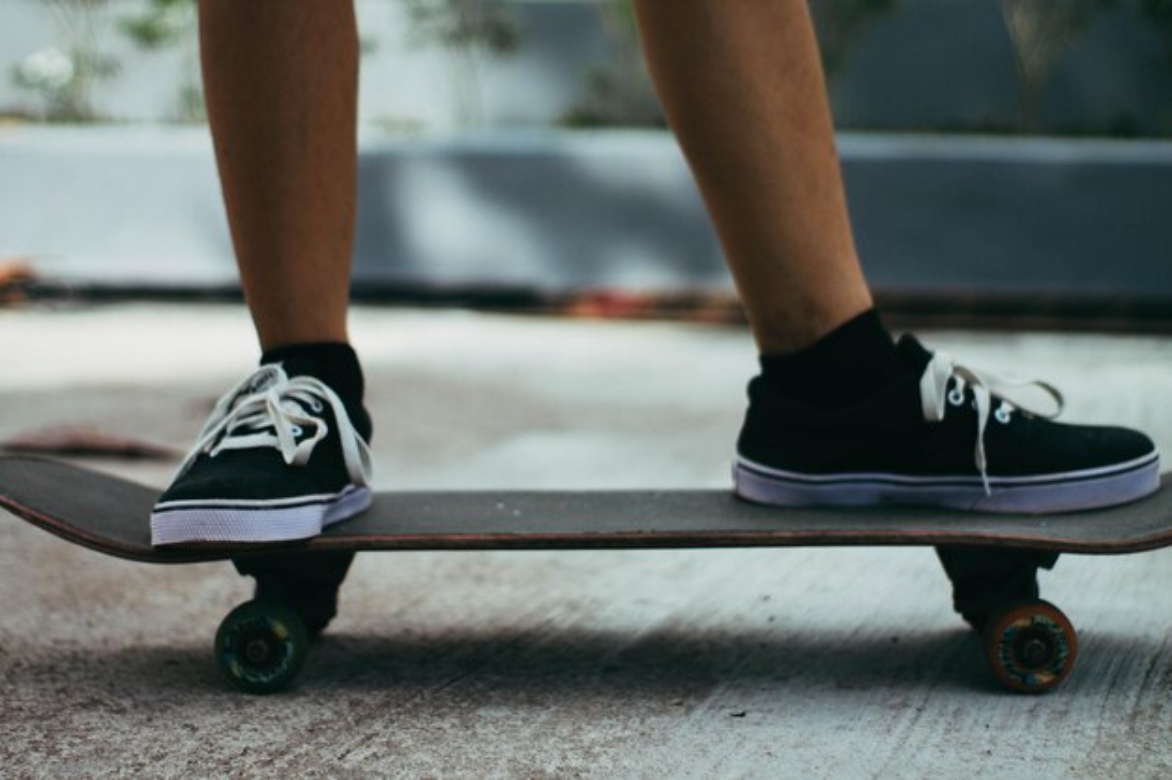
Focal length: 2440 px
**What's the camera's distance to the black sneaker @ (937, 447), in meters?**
About 1.45 m.

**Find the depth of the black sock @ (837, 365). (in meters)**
About 1.46 m.

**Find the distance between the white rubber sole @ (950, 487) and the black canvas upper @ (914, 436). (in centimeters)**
About 4 cm.

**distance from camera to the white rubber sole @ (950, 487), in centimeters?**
About 145 cm.

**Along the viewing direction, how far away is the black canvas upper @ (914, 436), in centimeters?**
About 145 cm.

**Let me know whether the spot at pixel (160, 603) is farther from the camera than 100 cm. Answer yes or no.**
Yes.

